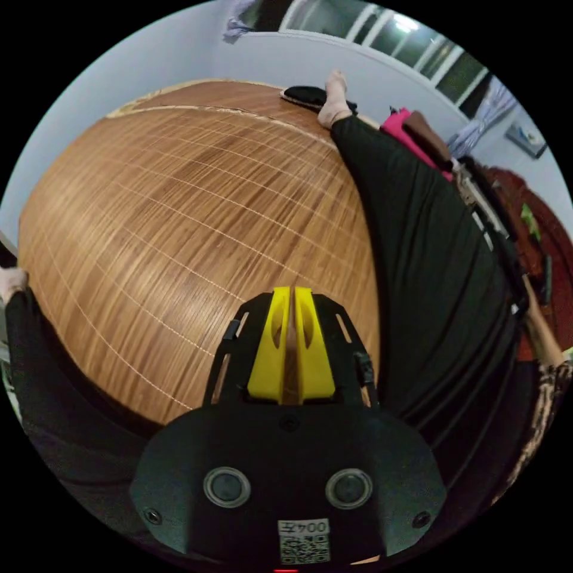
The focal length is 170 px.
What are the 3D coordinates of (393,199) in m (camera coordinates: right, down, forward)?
(0.257, -0.226, 0.335)

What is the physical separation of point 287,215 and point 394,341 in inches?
13.90

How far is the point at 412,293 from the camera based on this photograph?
0.284 metres

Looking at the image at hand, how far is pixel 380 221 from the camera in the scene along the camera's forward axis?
0.372 m

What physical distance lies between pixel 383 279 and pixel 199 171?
1.764 feet

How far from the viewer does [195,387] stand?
8.55 inches

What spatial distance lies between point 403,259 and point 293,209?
0.267 metres

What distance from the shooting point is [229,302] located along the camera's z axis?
0.270 metres

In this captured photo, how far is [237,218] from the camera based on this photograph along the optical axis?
316mm

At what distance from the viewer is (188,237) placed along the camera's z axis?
28.2cm

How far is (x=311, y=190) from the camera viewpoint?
0.392 meters

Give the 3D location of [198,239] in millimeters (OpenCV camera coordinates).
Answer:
(-175, -98, 285)

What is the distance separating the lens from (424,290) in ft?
0.859

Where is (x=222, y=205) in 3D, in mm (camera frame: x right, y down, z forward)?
(-146, -183, 318)

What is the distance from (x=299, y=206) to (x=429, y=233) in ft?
0.964

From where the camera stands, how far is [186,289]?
0.256m

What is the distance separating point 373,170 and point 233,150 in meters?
0.418

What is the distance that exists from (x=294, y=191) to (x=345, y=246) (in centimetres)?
18.5
